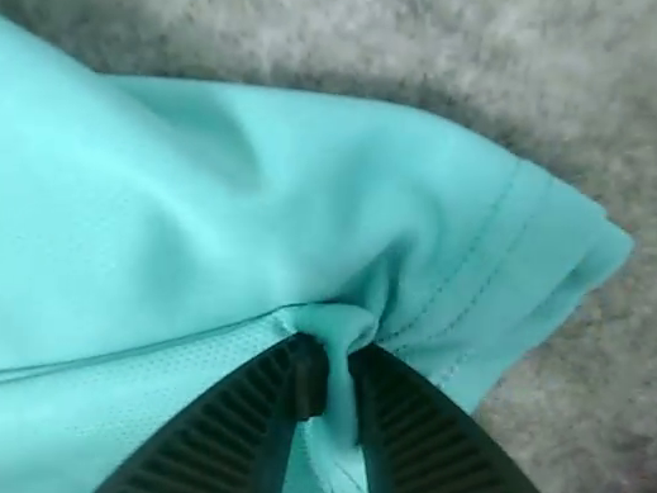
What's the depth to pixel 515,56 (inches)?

4.2

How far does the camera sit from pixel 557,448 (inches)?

5.5

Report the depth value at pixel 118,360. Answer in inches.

5.1

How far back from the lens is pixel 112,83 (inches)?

4.2

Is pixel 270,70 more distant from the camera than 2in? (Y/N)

Y

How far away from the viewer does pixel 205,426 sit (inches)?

3.8

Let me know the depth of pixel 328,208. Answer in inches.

4.4

